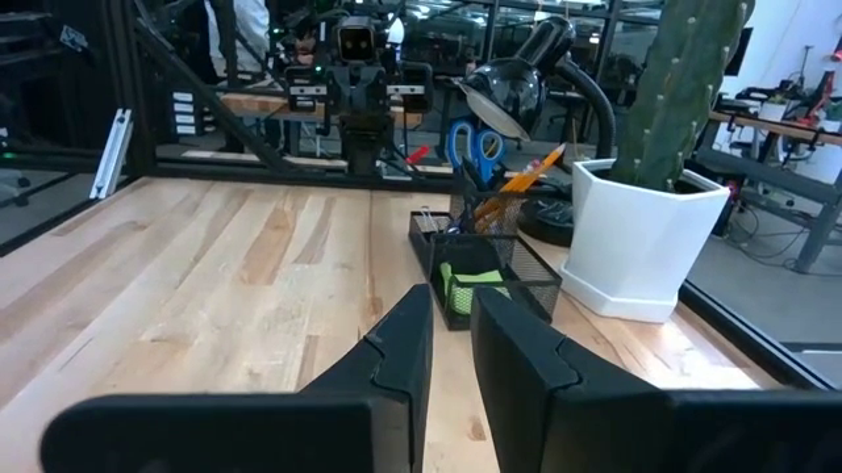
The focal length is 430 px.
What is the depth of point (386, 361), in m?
0.07
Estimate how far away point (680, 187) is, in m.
0.42
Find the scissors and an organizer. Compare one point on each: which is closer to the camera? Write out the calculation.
Scissors: pixel (487, 149), depth ~ 55.6 cm
Organizer: pixel (492, 260), depth ~ 48.5 cm
Depths: 48.5 < 55.6
Answer: organizer
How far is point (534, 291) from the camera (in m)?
0.39
